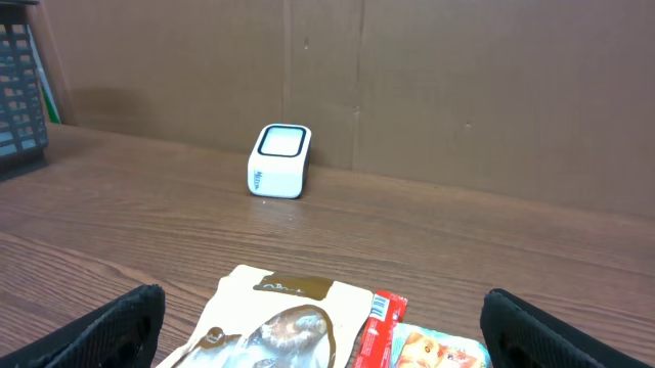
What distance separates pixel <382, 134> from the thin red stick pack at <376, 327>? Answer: 37.7 cm
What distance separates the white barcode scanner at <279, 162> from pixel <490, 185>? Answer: 36.1 cm
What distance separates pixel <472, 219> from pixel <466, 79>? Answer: 22.0 cm
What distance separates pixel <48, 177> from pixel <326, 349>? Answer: 59.5 cm
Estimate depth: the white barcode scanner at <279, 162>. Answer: 51.7 cm
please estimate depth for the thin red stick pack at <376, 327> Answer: 29.9 cm
